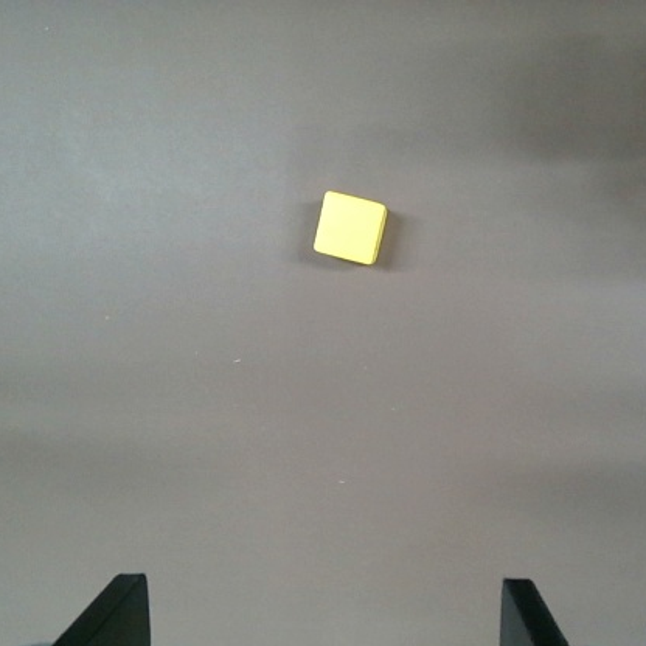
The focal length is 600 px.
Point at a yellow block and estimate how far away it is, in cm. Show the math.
Position in the image: (351, 224)
Edge pixels: (320, 221), (381, 235)
Size in pixels = sqrt((381 - 320)**2 + (235 - 221)**2) = 63 px
Real size ~ 5.1 cm
Depth = focal length * real size / size in pixels = 600 * 5.1 / 63 = 48.6 cm
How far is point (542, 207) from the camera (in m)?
0.519
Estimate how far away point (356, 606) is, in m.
0.603
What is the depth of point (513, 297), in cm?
53.5
